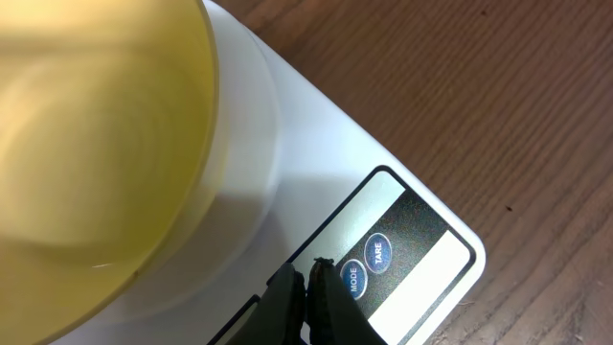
<question>How far must I push the gripper forward so the fingertips line up with the pale yellow bowl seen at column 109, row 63? Use a full sentence.</question>
<answer>The axial distance from the jaws to the pale yellow bowl is 5.2 cm.</answer>
<question>How far must I push the gripper forward so the fingertips line up with the scale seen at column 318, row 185? Use a full sentence.</question>
<answer>The axial distance from the jaws to the scale is 4.1 cm.</answer>
<question>In the gripper's own coordinates, how far up or down is the pale yellow bowl from its approach axis? Use a full sentence.</question>
<answer>To bring the jaws onto the pale yellow bowl vertically in the wrist view, the gripper should travel 5.8 cm up.</answer>
<question>Based on the wrist camera, what up or down move of the end effector aligns it with the scale? Use a full sentence.</question>
<answer>For the arm to point straight at the scale, its up/down shift in the gripper's own frame is 1.1 cm up.</answer>
<question>Test item: indicate whether the pale yellow bowl is located left or right of the gripper. Use a full sentence.</question>
<answer>Horizontally, the pale yellow bowl is offset from the gripper to the left.</answer>
<question>Lateral offset, tool tip to the scale? Use a full sentence.</question>
<answer>Taken left-right from the claw, the scale is located 0.5 cm right.</answer>
